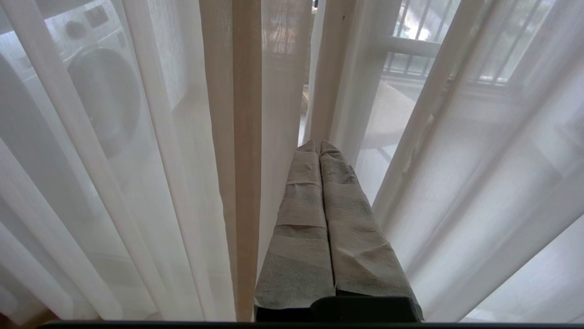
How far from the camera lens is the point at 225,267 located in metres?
0.545

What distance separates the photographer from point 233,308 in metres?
0.597

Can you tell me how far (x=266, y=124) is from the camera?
0.340 metres

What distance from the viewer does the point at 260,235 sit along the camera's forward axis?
1.433 ft

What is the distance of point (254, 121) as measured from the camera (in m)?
0.315

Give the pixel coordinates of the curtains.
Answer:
(136, 192)

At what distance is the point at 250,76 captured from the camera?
0.287 metres

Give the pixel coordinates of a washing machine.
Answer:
(98, 86)

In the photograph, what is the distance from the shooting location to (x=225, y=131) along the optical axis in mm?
318

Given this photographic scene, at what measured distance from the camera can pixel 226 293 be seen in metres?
0.583
